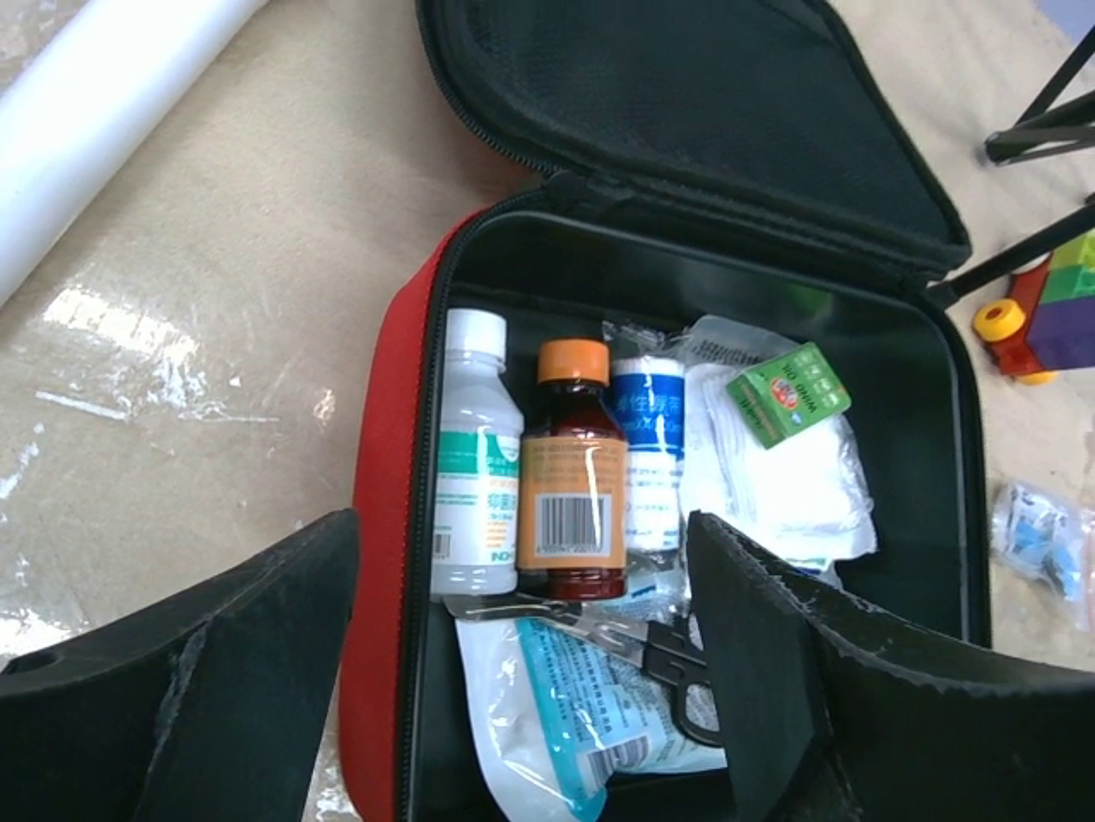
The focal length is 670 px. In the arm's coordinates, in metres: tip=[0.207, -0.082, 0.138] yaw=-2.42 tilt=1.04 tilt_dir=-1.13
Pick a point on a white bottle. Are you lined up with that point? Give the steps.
White bottle: pixel (476, 463)
Going straight down, the gripper lands at: (427, 521)
Gap right in the picture ~ 0.016 m
Gap up in the picture ~ 0.019 m
Picture right, in the arm's axes = (cos(yaw), sin(yaw)) = (cos(-2.42), sin(-2.42)) = (-0.751, -0.661)
Picture up, in the arm's axes = (-sin(yaw), cos(yaw)) = (0.661, -0.751)
Move = gap right * picture right + gap up * picture up = 0.016 * (-0.751, -0.661) + 0.019 * (0.661, -0.751) = (0.001, -0.025) m
Goal = tip + move = (0.207, -0.082) + (0.001, -0.025) = (0.208, -0.107) m
Length of the move = sqrt(0.001**2 + (-0.025)**2) = 0.025 m
Lined up (within 0.02 m)? 0.025 >= 0.02, so no
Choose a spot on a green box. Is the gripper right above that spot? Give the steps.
Green box: pixel (787, 393)
Going straight down, the gripper lands at: (427, 521)
Gap right in the picture ~ 0.164 m
Gap up in the picture ~ 0.057 m
Picture right, in the arm's axes = (cos(yaw), sin(yaw)) = (cos(-2.42), sin(-2.42)) = (-0.751, -0.661)
Picture up, in the arm's axes = (-sin(yaw), cos(yaw)) = (0.661, -0.751)
Move = gap right * picture right + gap up * picture up = 0.164 * (-0.751, -0.661) + 0.057 * (0.661, -0.751) = (-0.085, -0.151) m
Goal = tip + move = (0.207, -0.082) + (-0.085, -0.151) = (0.122, -0.233) m
Length of the move = sqrt((-0.085)**2 + (-0.151)**2) = 0.173 m
Lined up (within 0.02 m)? 0.173 >= 0.02, so no
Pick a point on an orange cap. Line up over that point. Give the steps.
Orange cap: pixel (574, 362)
Going straight down, the gripper lands at: (427, 521)
Gap right in the picture ~ 0.059 m
Gap up in the picture ~ 0.061 m
Picture right, in the arm's axes = (cos(yaw), sin(yaw)) = (cos(-2.42), sin(-2.42)) = (-0.751, -0.661)
Picture up, in the arm's axes = (-sin(yaw), cos(yaw)) = (0.661, -0.751)
Move = gap right * picture right + gap up * picture up = 0.059 * (-0.751, -0.661) + 0.061 * (0.661, -0.751) = (-0.004, -0.085) m
Goal = tip + move = (0.207, -0.082) + (-0.004, -0.085) = (0.203, -0.167) m
Length of the move = sqrt((-0.004)**2 + (-0.085)**2) = 0.085 m
Lined up before the move (within 0.02 m)? 0.085 >= 0.02, so no
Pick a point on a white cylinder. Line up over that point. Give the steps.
White cylinder: pixel (105, 120)
Going straight down, the gripper lands at: (427, 521)
Gap right in the picture ~ -0.102 m
Gap up in the picture ~ 0.123 m
Picture right, in the arm's axes = (cos(yaw), sin(yaw)) = (cos(-2.42), sin(-2.42)) = (-0.751, -0.661)
Picture up, in the arm's axes = (-sin(yaw), cos(yaw)) = (0.661, -0.751)
Move = gap right * picture right + gap up * picture up = -0.102 * (-0.751, -0.661) + 0.123 * (0.661, -0.751) = (0.158, -0.025) m
Goal = tip + move = (0.207, -0.082) + (0.158, -0.025) = (0.365, -0.107) m
Length of the move = sqrt(0.158**2 + (-0.025)**2) = 0.160 m
Lined up before the move (within 0.02 m)? 0.160 >= 0.02, so no
